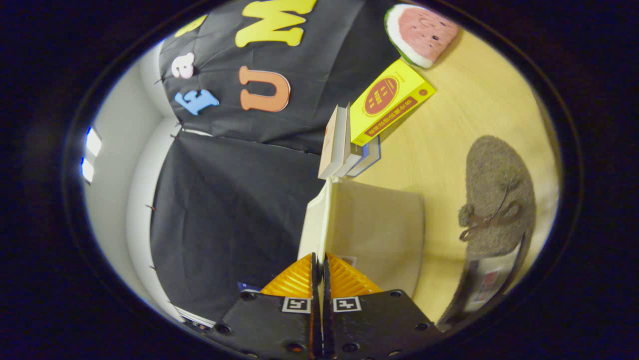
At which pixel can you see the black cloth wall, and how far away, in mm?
(234, 200), 1023 mm

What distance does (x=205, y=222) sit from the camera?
936mm

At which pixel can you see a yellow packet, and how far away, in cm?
[389, 102], 29.9 cm

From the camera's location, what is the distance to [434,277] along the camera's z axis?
154 mm

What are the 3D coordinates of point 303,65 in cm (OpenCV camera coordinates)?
(-8.8, -57.1, 49.9)

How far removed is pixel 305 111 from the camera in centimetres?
78.1

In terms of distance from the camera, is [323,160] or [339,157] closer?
[339,157]

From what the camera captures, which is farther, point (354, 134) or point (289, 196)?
point (289, 196)

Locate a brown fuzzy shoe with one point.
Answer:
(496, 200)

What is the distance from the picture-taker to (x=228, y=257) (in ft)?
2.945

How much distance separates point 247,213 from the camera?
40.14 inches

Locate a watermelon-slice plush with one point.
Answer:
(422, 33)

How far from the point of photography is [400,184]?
319 mm

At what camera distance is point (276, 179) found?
42.14 inches

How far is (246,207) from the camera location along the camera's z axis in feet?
3.365

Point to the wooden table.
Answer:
(449,150)

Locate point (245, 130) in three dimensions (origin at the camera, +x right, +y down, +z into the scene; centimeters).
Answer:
(-56.4, -42.6, 100.2)

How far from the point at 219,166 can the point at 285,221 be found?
70.0 cm

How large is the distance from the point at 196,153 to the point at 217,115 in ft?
1.503

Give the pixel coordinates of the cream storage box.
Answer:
(380, 230)

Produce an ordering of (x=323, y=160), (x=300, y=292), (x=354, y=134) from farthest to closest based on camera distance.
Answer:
(x=323, y=160)
(x=354, y=134)
(x=300, y=292)

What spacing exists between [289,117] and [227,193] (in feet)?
2.470

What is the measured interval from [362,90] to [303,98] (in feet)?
0.960
